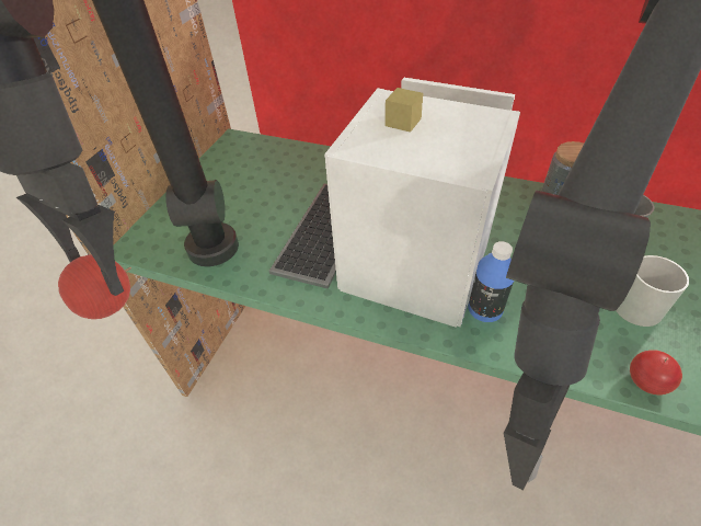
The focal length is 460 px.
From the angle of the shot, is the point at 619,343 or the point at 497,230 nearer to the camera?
the point at 619,343

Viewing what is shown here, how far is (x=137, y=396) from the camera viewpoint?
1.472m

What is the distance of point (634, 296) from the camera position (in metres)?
0.795

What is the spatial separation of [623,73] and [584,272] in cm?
24.0

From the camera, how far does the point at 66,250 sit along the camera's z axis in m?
0.498

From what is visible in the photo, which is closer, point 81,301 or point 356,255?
point 81,301

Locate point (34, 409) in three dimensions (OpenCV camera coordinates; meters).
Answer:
(-1.003, 0.464, 1.456)

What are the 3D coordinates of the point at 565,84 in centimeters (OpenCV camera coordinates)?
(52.1, -43.1, 110.9)

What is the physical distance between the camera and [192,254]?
948 mm

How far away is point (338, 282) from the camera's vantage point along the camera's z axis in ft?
2.933

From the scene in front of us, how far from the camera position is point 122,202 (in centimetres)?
102.0

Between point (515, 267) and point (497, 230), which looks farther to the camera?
point (497, 230)

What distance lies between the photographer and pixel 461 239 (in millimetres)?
684

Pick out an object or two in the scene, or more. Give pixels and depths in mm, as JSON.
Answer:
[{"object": "mug", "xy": [652, 300], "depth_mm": 775}, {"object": "bottle", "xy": [491, 284], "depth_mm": 768}, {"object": "cube", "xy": [403, 110], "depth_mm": 692}]

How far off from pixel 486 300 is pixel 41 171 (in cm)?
66.3

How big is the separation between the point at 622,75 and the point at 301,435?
1.210 m

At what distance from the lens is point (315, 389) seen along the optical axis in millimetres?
1461

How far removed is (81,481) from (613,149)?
1.516 meters
